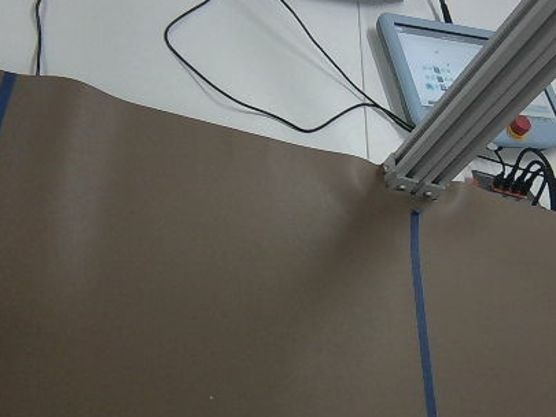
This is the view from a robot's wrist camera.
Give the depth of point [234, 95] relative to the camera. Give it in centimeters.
about 82.1 cm
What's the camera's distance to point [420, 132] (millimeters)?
about 612 mm
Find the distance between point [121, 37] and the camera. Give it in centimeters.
about 81.5 cm
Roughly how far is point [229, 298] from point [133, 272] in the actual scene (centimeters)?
about 8.1 cm
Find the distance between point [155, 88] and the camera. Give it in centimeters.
about 78.9 cm
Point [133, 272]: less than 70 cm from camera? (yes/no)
yes
